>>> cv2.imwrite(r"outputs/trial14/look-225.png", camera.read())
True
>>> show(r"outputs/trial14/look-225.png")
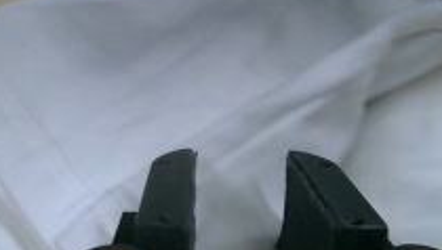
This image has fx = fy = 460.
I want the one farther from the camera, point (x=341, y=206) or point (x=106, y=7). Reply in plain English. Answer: Looks like point (x=106, y=7).
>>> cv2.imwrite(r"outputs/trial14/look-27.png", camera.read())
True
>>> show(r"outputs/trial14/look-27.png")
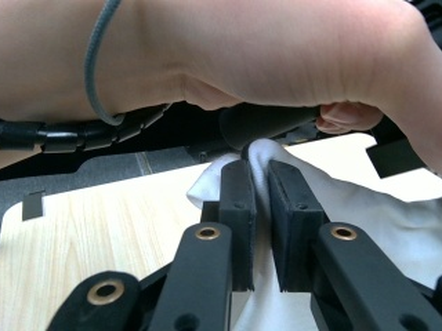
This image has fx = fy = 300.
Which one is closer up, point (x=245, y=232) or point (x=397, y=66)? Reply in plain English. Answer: Point (x=397, y=66) is in front.
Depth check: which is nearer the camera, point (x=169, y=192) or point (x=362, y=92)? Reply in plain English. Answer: Point (x=362, y=92) is nearer the lens.
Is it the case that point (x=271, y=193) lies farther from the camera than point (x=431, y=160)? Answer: Yep.
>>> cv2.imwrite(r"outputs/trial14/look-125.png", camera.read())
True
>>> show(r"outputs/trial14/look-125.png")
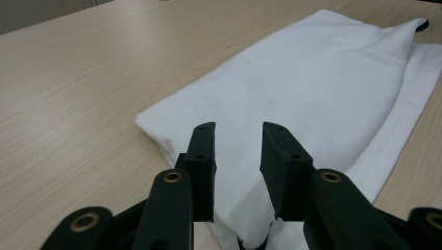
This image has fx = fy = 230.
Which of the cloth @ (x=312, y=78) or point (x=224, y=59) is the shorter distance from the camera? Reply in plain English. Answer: The cloth @ (x=312, y=78) is closer.
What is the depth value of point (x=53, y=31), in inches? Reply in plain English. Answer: Looks like 14.8 inches.
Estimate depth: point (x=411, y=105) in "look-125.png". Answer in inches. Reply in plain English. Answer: Estimated at 8.5 inches.
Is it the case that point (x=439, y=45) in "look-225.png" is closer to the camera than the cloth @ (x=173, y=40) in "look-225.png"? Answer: Yep.
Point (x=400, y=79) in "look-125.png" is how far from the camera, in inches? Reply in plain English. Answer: Around 9.5 inches.
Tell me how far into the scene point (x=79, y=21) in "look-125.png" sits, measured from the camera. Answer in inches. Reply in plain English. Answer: The depth is 15.9 inches.
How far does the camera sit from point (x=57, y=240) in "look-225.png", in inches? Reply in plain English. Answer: Point (x=57, y=240) in "look-225.png" sits about 4.5 inches away.
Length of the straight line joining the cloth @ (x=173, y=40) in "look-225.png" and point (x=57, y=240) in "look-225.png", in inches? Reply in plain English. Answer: Looks like 3.6 inches.
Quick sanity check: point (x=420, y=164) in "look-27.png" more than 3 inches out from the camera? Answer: Yep.
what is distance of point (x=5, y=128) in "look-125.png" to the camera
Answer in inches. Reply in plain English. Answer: The camera is 8.5 inches from point (x=5, y=128) in "look-125.png".
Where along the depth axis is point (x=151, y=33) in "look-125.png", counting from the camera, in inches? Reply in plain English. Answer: That's 13.9 inches.
